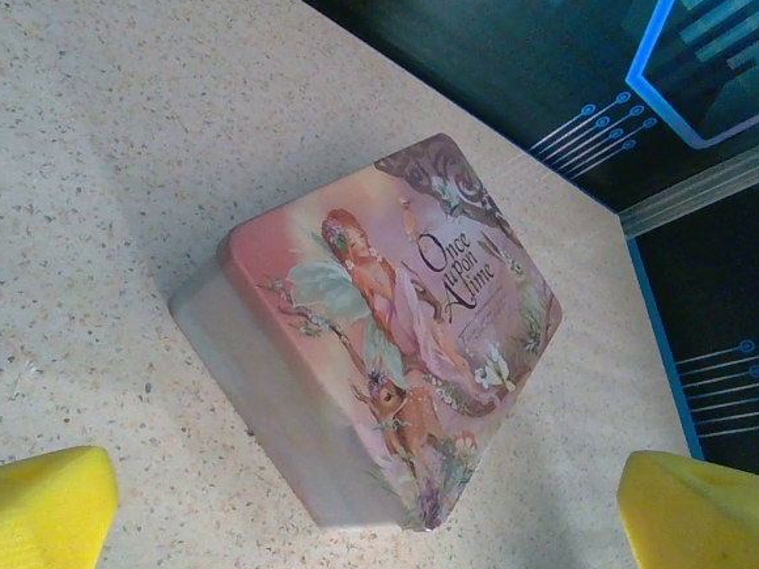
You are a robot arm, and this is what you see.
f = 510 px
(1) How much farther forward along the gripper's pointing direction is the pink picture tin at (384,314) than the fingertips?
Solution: About 7.0 inches, forward only.
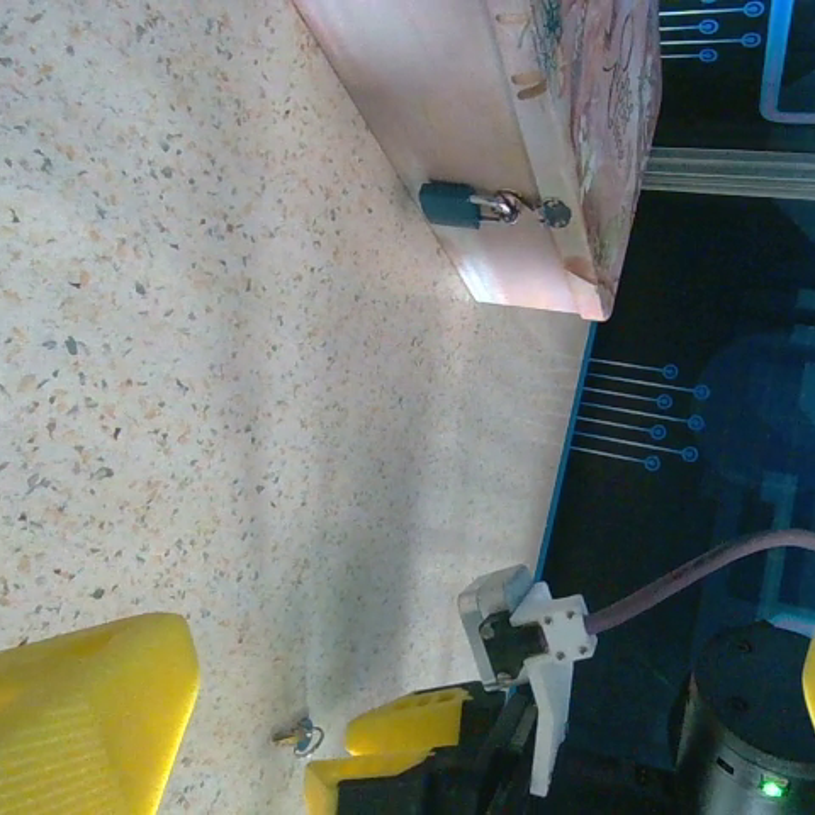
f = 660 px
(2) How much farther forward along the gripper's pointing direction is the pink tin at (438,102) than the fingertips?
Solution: About 8.3 inches, forward only.
